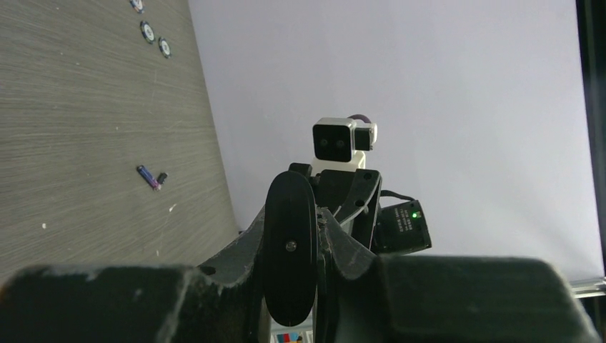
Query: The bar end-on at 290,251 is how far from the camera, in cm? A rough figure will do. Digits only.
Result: 9
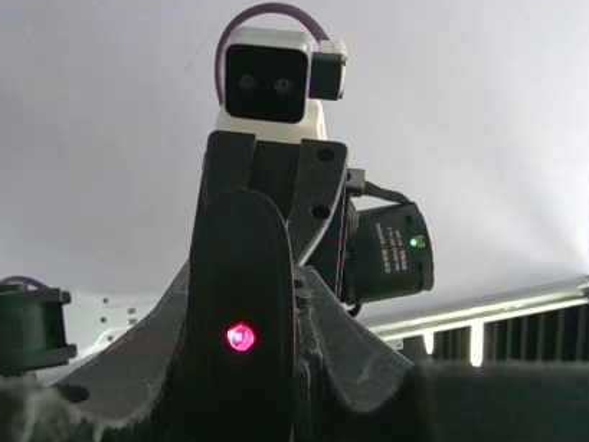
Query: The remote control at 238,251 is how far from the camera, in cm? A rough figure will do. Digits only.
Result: 9
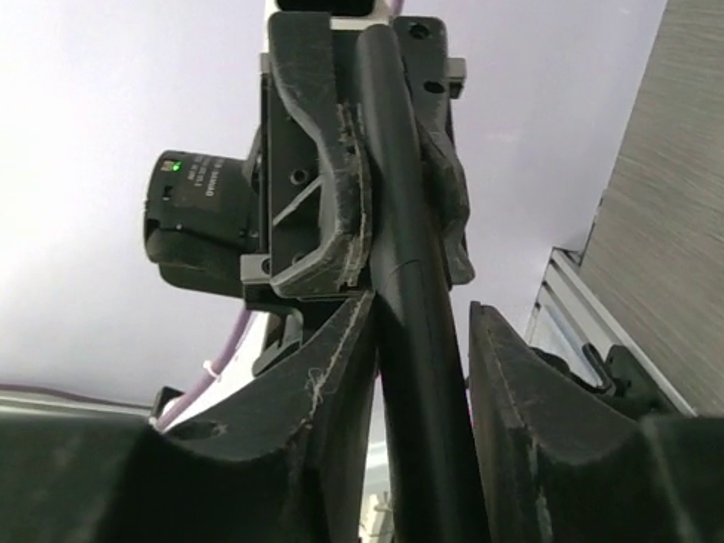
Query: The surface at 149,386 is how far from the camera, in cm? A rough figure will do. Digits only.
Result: 80
